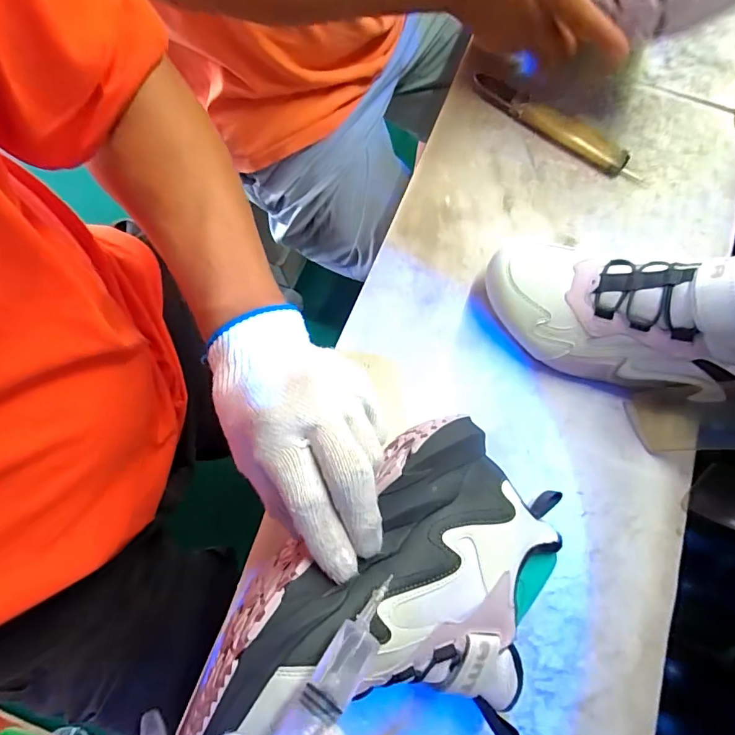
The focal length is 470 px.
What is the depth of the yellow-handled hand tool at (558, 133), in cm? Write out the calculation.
Opposite edges: (473, 77), (643, 179)
True size across the line of sight: about 19.0 cm
Apparent size = sqrt((643 - 473)^2 + (179 - 77)^2) = 198 px
Depth = focal length * true size / apparent size = 470 * 19.0 / 198 = 45.1 cm
